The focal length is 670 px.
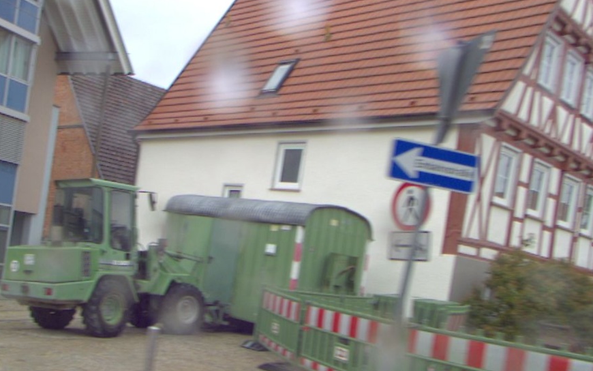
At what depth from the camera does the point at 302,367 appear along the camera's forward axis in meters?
9.12

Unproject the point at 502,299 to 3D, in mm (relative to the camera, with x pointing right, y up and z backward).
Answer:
(3882, -2136, -13331)

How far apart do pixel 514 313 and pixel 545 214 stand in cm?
507

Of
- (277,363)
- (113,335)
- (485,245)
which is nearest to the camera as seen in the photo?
(277,363)

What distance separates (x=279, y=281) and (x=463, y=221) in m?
4.28

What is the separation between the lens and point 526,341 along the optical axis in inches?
510

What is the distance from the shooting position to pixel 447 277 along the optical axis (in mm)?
14347

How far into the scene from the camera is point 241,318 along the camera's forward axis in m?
13.3

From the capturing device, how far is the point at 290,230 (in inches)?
507

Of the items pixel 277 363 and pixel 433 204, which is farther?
pixel 277 363

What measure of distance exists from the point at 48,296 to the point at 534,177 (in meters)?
11.7

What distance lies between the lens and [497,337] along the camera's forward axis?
43.1 feet

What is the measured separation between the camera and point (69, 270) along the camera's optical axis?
10273 mm

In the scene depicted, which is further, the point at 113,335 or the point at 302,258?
the point at 302,258

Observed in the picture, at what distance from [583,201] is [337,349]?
12.9 meters

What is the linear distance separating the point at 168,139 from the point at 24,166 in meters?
8.84

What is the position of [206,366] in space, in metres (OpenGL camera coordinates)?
(-1.25, -2.40, -9.05)

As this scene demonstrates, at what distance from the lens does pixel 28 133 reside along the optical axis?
26.8m

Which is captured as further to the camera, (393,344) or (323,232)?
(323,232)

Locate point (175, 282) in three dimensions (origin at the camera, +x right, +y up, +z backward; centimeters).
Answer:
(-232, -176, -1257)

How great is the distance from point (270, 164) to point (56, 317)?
26.5 feet

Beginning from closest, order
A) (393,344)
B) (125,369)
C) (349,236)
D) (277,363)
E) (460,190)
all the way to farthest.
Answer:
(460,190) < (393,344) < (125,369) < (277,363) < (349,236)

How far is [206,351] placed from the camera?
1053cm
